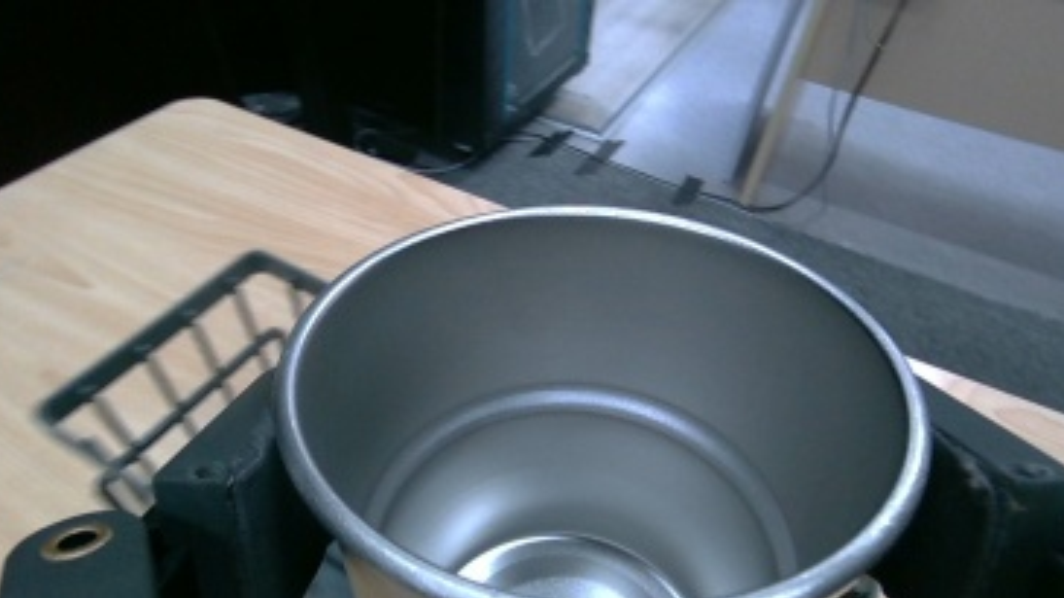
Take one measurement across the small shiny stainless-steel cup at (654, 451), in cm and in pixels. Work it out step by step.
Actual size ≈ 6.6 cm
Opposite edges: (287, 456), (928, 448)
Apparent size = √((928 - 287)² + (456 - 448)²) = 641 px
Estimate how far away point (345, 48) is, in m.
1.379
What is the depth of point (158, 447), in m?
0.293
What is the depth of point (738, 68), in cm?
209.1
